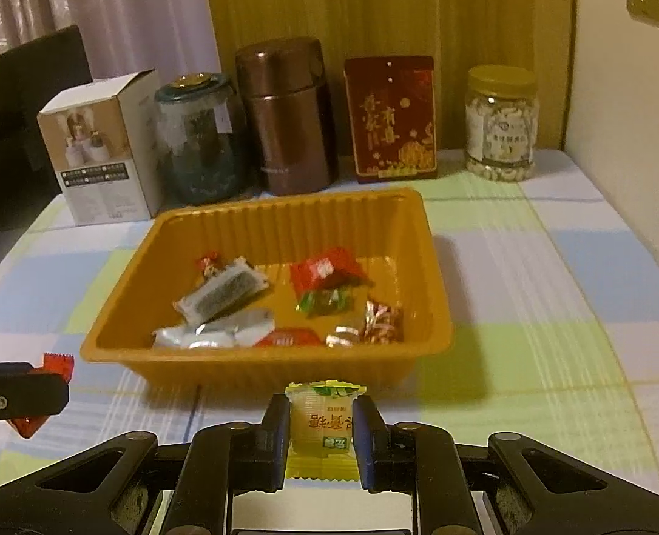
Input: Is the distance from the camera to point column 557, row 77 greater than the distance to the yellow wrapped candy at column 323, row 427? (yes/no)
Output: yes
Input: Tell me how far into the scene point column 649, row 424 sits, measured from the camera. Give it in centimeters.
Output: roughly 26.3 cm
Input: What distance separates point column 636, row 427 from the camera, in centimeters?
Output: roughly 26.4 cm
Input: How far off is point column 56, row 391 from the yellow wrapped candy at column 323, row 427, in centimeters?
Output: roughly 11.6 cm
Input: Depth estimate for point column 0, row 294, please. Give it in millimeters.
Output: roughly 478 mm
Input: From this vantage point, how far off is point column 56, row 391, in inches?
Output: roughly 6.2 in
